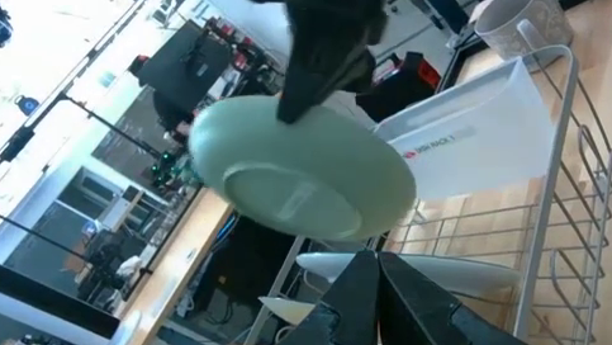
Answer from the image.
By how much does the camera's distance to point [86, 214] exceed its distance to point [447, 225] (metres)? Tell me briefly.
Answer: 2.68 m.
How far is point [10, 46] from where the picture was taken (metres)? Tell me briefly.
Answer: Roughly 3.80 m from the viewpoint.
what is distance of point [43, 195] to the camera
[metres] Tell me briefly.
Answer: 3.09 m, roughly.
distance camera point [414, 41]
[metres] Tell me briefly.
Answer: Looks like 3.41 m.
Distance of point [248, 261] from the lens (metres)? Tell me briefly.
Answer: Somewhere near 2.44 m.
